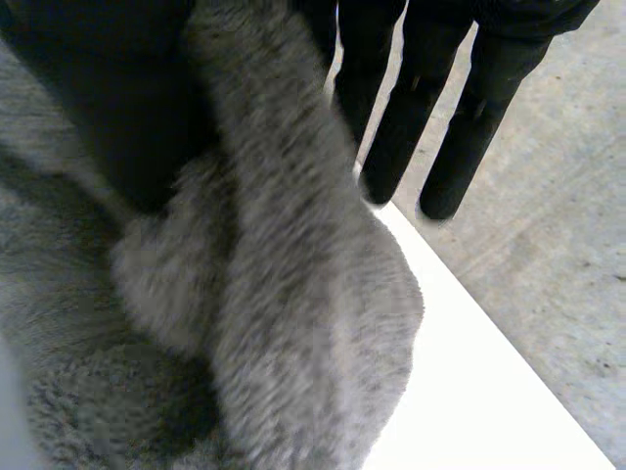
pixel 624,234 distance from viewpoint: 52 centimetres
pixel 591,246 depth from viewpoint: 54 centimetres
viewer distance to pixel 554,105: 59 centimetres
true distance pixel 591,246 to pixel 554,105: 22 centimetres
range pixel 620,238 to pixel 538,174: 14 centimetres
